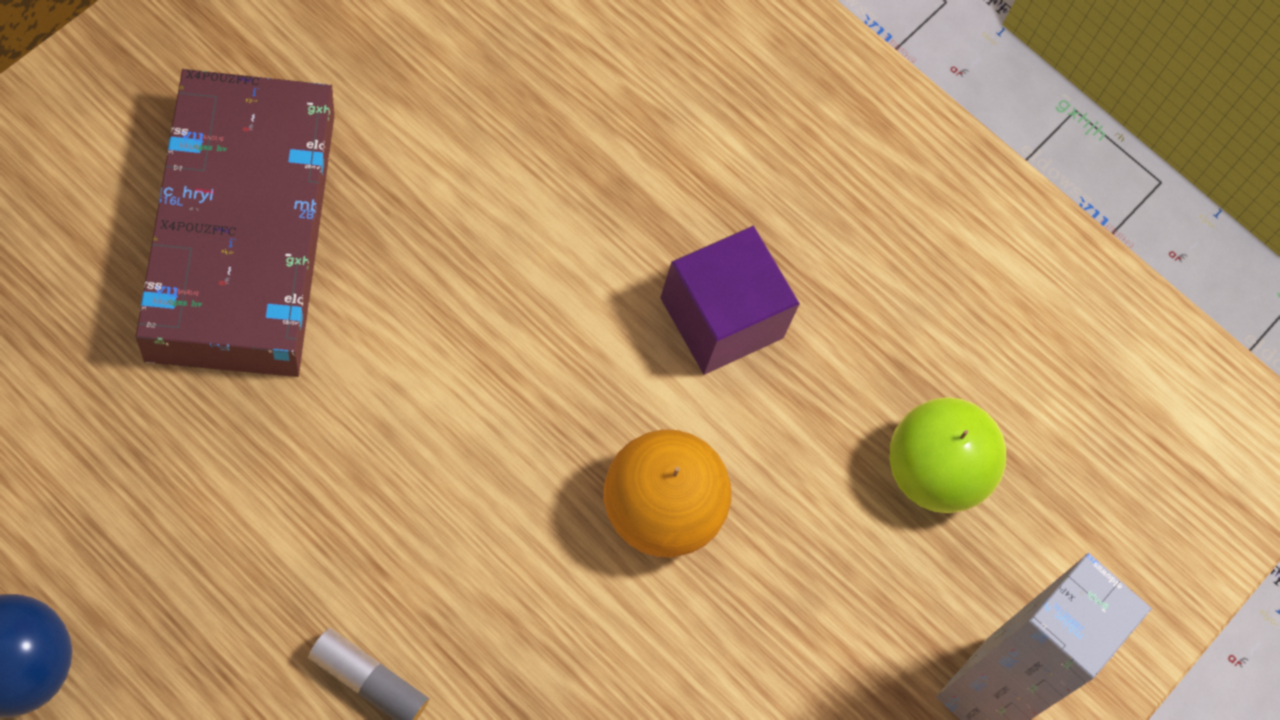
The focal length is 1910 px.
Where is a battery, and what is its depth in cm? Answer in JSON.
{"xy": [367, 677], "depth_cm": 106.7}
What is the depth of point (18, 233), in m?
1.165
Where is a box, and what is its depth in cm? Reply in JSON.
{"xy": [237, 224], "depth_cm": 113.8}
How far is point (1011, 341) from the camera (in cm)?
121.3
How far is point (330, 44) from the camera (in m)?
1.238
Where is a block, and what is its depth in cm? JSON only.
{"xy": [728, 299], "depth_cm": 113.8}
